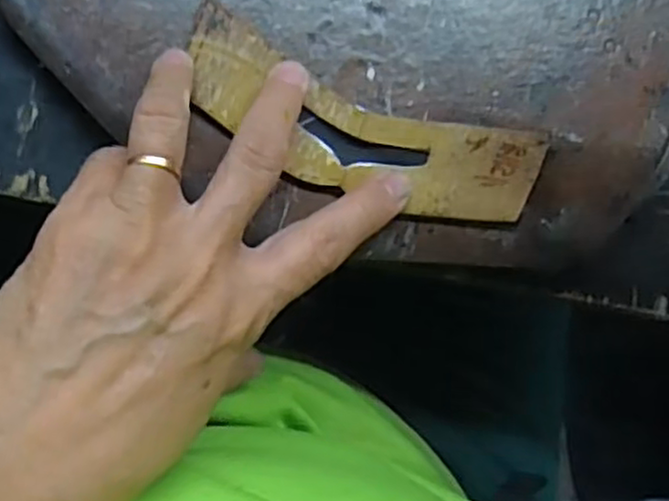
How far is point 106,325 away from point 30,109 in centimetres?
11.2

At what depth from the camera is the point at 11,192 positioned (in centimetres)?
26.4

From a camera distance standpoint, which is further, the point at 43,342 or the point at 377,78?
the point at 377,78

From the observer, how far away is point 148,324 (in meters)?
0.20

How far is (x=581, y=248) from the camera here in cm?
29.5

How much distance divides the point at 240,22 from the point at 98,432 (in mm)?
151

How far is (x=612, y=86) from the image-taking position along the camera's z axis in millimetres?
300

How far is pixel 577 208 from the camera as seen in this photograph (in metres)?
0.29

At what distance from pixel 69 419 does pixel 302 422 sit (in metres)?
0.14

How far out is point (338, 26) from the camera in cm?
27.3

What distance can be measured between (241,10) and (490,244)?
0.422 ft

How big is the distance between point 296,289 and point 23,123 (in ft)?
0.41

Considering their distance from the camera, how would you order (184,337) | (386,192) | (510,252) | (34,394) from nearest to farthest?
(34,394) < (184,337) < (386,192) < (510,252)

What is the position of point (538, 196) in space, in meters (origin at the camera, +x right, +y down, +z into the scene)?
(0.078, -0.021, 0.293)

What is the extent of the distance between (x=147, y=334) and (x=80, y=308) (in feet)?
0.07

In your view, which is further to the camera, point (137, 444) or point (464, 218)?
point (464, 218)

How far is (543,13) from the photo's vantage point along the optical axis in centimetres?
29.3

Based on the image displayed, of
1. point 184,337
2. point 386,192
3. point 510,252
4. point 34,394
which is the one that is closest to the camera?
point 34,394

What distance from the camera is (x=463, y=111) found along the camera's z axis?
0.28m

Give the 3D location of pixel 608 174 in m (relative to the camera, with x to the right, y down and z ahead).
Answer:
(0.106, -0.030, 0.299)

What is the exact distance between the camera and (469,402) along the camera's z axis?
1.498 ft

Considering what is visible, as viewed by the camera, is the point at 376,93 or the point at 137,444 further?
the point at 376,93

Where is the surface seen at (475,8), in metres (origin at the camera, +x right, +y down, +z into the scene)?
(0.055, -0.095, 0.287)
